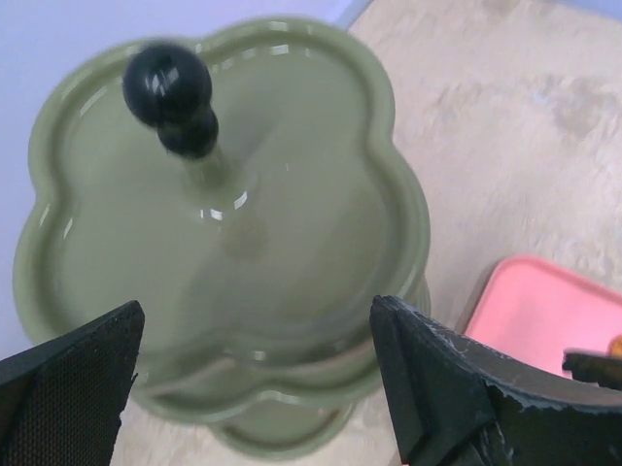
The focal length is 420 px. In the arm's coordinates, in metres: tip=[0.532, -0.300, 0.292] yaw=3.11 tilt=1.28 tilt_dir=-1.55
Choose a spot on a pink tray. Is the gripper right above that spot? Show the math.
Pink tray: pixel (546, 313)
Going straight down, the gripper lands at: (275, 323)
Offset right in the picture ~ 0.211 m
Offset up in the picture ~ 0.062 m
Picture right, in the arm's axes = (cos(yaw), sin(yaw)) = (cos(3.11), sin(3.11)) = (-1.000, 0.032)
Picture up, in the arm's axes = (-sin(yaw), cos(yaw)) = (-0.032, -1.000)
Move = offset right * picture right + offset up * picture up = 0.211 * (-1.000, 0.032) + 0.062 * (-0.032, -1.000) = (-0.213, -0.055) m
New position = tip + move = (0.532, -0.300) + (-0.213, -0.055) = (0.319, -0.355) m
Distance to move = sqrt((-0.213)**2 + (-0.055)**2) = 0.220 m
Lined up (within 0.02 m)? 0.220 >= 0.02, so no
